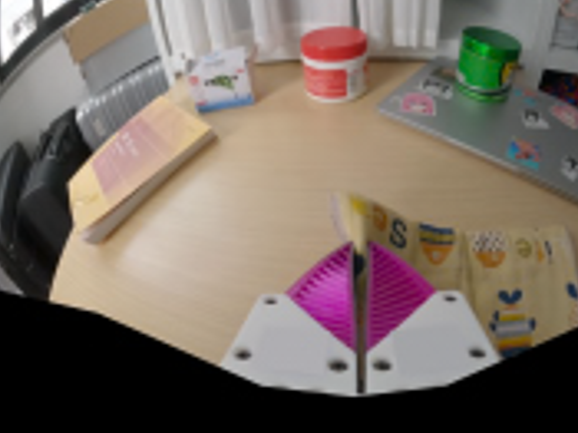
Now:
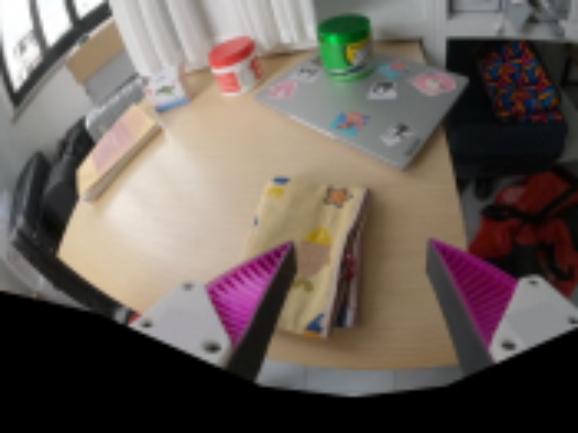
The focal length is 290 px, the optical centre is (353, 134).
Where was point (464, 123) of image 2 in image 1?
hidden
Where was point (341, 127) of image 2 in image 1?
[520, 157]
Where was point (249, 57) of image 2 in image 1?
[363, 56]
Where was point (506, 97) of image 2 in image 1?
hidden
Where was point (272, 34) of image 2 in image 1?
[386, 32]
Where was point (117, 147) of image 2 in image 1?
[138, 157]
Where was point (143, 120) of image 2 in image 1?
[185, 122]
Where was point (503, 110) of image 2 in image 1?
hidden
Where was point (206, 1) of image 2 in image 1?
out of view
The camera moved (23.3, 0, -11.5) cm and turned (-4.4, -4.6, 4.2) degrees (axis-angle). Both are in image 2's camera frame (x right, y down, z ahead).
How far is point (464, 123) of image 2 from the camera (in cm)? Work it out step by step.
Same point in image 1: hidden, so can't triangulate
Depth by eye ~ 72.4 cm
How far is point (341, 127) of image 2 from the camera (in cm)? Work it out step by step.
Same point in image 1: (520, 157)
Lens distortion: too large to triangulate
Depth by eye ~ 39.8 cm
